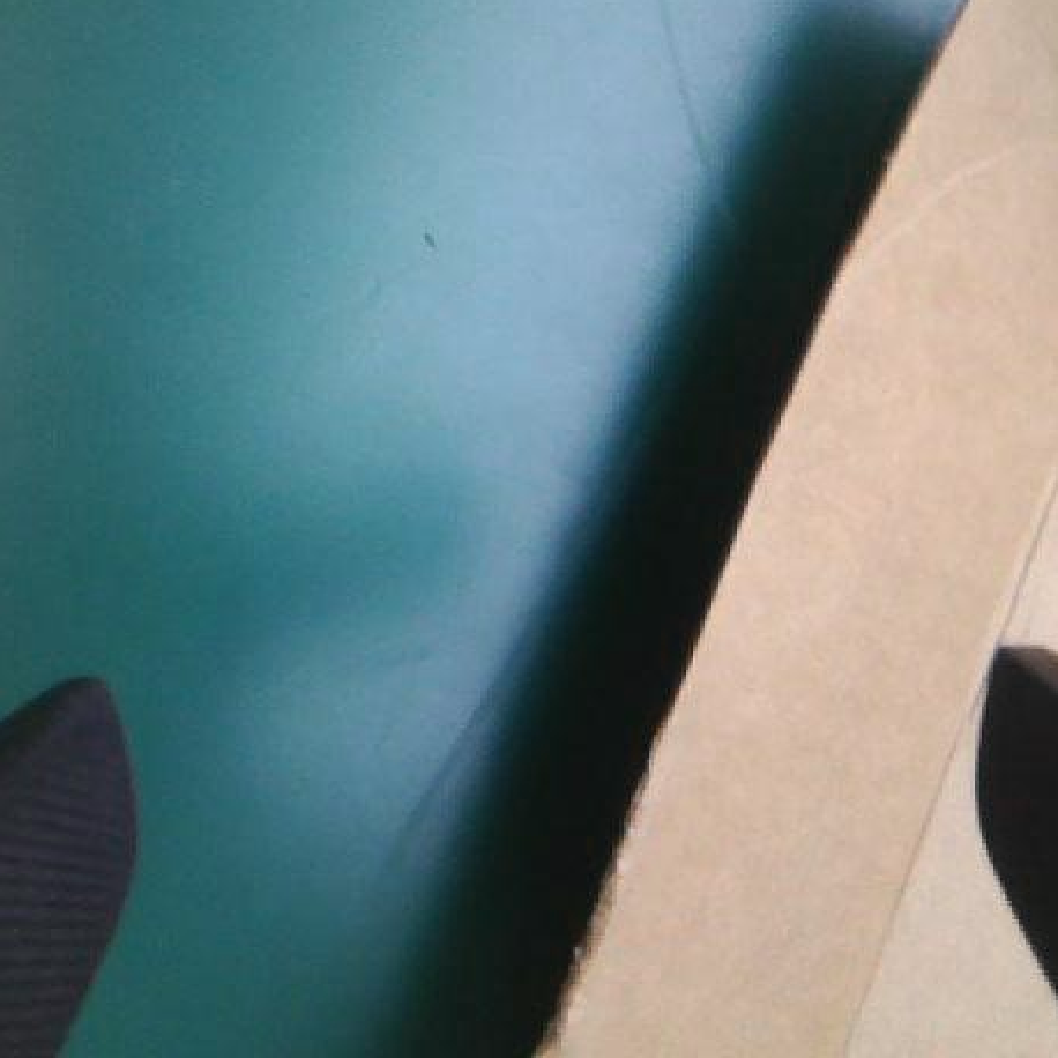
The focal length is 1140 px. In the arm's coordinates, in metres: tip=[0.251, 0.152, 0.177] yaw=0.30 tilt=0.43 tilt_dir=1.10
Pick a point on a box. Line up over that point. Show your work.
Box: at (1049, 513)
Where the gripper would land: (380, 582)
Error right in the picture ≈ 0.161 m
Error up in the picture ≈ 0.004 m
Picture right, in the arm's axes = (cos(yaw), sin(yaw)) = (cos(0.30), sin(0.30)) = (0.955, 0.296)
Picture up, in the arm's axes = (-sin(yaw), cos(yaw)) = (-0.296, 0.955)
Move = error right × picture right + error up × picture up = 0.161 × (0.955, 0.296) + 0.004 × (-0.296, 0.955) = (0.153, 0.051) m
Target = tip + move = (0.251, 0.152) + (0.153, 0.051) = (0.404, 0.203) m
Length of the move = √(0.153² + 0.051²) = 0.161 m
Already lined up (within 0.02 m)? 0.161 ≥ 0.02, so no
